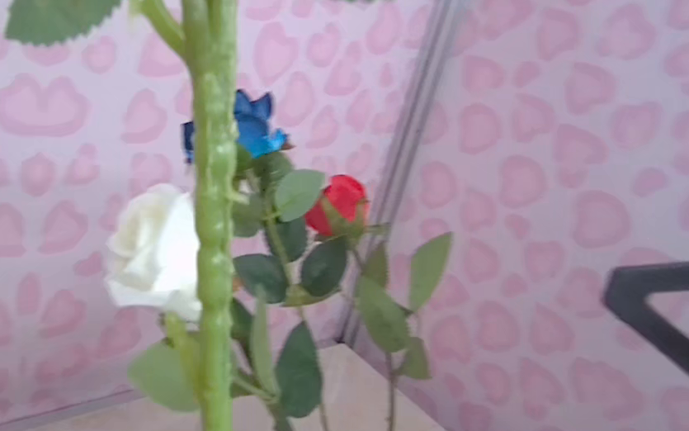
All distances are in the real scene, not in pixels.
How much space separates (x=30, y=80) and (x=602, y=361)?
2.565ft

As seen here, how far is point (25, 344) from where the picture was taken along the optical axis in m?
0.606

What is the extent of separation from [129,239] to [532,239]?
74.2 centimetres

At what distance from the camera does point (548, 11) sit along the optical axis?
2.757 feet

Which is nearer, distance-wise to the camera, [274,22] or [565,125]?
[274,22]

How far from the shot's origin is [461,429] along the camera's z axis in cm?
96.1

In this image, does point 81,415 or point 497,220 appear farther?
point 497,220

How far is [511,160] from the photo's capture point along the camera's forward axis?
0.886m

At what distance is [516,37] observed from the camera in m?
0.869

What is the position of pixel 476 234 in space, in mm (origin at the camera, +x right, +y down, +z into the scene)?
(188, 27, 928)

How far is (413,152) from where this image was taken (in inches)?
38.28

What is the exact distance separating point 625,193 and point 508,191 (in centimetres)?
14.2

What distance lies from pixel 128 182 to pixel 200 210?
1.969 feet

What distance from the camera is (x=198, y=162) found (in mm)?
83

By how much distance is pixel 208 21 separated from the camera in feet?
0.258

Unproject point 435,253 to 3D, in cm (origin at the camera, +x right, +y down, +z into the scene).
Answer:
(6.4, 2.7, 46.1)

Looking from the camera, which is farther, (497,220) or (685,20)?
(497,220)

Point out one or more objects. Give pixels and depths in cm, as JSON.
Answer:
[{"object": "tall pink ruffled peony stem", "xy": [214, 317], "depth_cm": 8.9}]
